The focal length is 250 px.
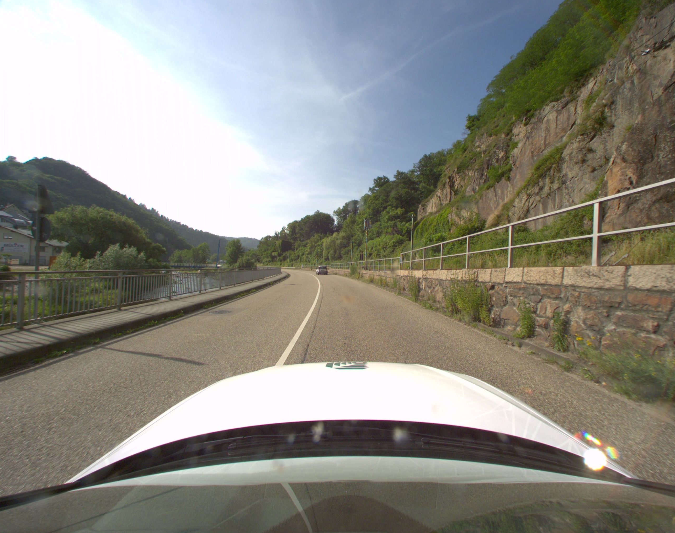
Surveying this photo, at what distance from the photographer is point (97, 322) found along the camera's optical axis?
644 cm

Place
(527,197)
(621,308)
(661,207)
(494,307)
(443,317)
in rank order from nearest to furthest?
(621,308)
(494,307)
(443,317)
(661,207)
(527,197)

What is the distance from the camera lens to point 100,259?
45867 mm

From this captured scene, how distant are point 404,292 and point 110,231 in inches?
2722

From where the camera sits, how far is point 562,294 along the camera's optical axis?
166 inches

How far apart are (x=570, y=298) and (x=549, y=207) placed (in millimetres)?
18333

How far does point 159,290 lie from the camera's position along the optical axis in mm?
9719

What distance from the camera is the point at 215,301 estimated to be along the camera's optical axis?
36.4 ft

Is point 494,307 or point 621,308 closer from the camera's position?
point 621,308

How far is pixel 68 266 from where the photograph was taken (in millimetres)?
30135

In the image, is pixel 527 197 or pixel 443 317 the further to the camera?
pixel 527 197

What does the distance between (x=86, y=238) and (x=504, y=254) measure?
74.3 meters

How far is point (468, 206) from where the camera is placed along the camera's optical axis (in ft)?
112

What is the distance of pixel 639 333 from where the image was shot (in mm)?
3105

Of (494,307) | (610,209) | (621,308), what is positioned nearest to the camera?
(621,308)

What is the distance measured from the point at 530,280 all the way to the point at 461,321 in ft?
7.11

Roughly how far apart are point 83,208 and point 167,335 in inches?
2893

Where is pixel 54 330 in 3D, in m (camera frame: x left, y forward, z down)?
(6.09, 5.65, 1.36)

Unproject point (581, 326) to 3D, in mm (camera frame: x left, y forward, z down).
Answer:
(-3758, 3822, 901)

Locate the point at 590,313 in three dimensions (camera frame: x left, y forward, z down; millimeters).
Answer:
(-3774, 3708, 700)

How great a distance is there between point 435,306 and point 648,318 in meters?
5.52

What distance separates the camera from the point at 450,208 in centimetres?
3867

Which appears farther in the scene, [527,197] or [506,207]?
[506,207]
